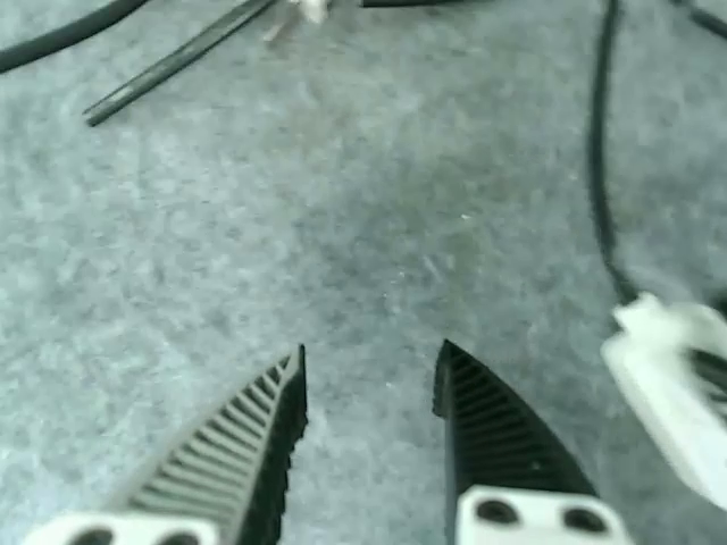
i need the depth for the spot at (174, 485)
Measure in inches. 3.2 inches
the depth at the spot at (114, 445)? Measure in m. 0.161 meters
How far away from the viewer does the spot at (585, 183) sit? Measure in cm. 15.1 centimeters
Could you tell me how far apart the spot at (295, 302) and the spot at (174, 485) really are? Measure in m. 0.081 meters
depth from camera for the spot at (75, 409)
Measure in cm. 16.1 centimeters
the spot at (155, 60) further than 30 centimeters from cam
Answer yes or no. no
